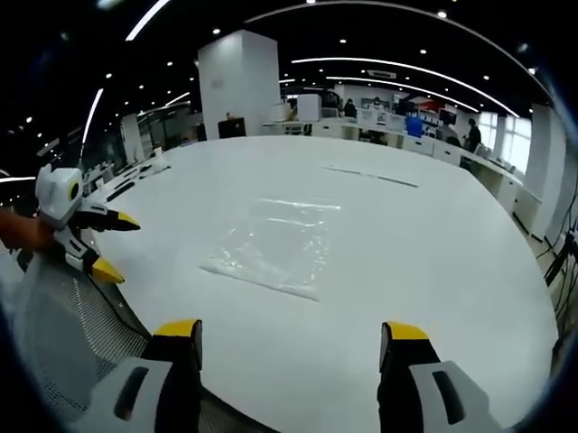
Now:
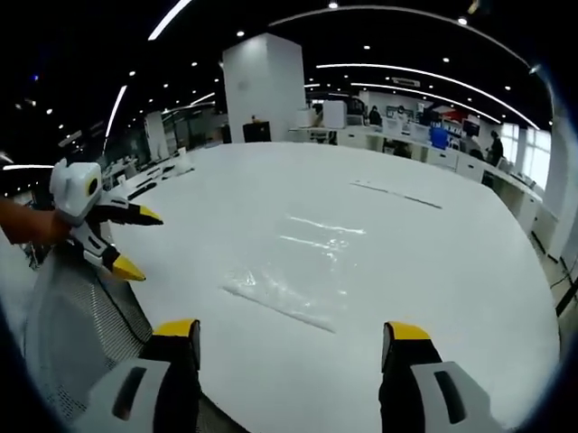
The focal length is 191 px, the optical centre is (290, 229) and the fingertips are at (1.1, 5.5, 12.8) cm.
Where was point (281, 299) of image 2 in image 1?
[261, 274]
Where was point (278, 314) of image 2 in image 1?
[259, 287]
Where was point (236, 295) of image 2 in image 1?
[215, 274]
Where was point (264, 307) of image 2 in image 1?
[244, 282]
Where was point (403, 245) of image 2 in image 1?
[381, 220]
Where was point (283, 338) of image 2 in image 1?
[265, 311]
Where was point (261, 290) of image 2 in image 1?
[240, 268]
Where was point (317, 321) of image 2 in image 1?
[299, 291]
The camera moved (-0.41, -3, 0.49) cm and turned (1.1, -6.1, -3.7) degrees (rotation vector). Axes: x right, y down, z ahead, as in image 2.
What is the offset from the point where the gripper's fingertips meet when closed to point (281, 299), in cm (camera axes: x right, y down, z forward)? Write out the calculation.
Same point in image 1: (261, 274)
Lens distortion: too large to triangulate
Depth by eye ≈ 23.2 cm
Right of the camera ≈ -1.1 cm
Down from the camera ≈ 8.9 cm
From the fingertips = (right, down, depth) - fingertips = (-1.1, 8.9, 23.2) - (1.1, 5.5, 12.8) = (-2.2, 3.4, 10.4) cm
Between the fingers? no
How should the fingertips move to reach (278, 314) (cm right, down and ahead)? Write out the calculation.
Same point in image 1: (259, 287)
Lens distortion: too large to triangulate
Depth by eye ≈ 21.4 cm
Right of the camera ≈ -1.4 cm
Down from the camera ≈ 10.2 cm
From the fingertips = (right, down, depth) - fingertips = (-1.4, 10.2, 21.4) - (1.1, 5.5, 12.8) = (-2.5, 4.7, 8.6) cm
Between the fingers? no
